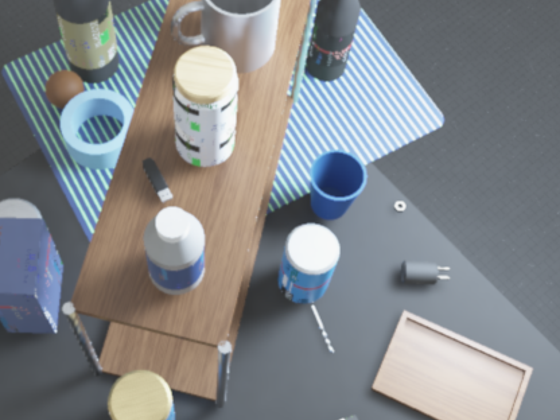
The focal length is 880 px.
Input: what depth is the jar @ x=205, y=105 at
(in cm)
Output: 84.4
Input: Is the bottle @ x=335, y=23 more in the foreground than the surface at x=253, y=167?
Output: no
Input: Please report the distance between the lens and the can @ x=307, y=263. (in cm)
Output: 108.0
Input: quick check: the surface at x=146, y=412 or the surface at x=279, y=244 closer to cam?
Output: surface at x=146, y=412
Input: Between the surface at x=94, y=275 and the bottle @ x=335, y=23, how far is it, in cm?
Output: 51.3
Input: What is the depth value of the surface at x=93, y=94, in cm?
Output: 123.7
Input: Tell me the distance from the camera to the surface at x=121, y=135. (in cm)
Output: 121.4
